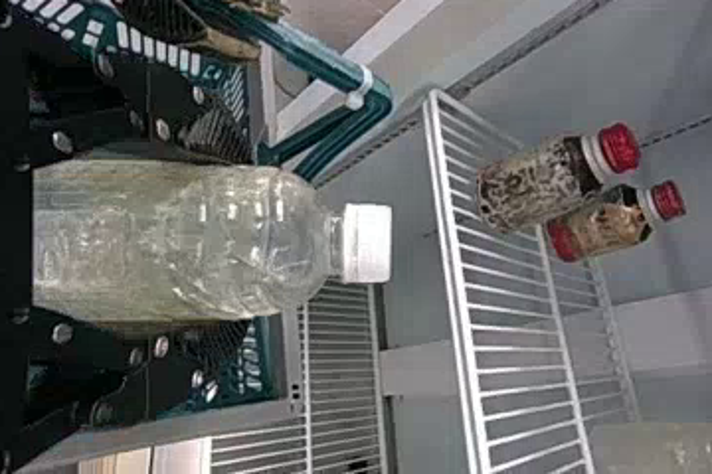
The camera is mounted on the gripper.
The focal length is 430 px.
What length does the cap at pixel (x=366, y=226) have in inches? Tell me briefly.
Answer: 1.1 in.
Before I do anything, I need to know how wide the cap at pixel (x=366, y=226) is. (in inches) Tell me briefly.
Answer: 0.7 in, roughly.
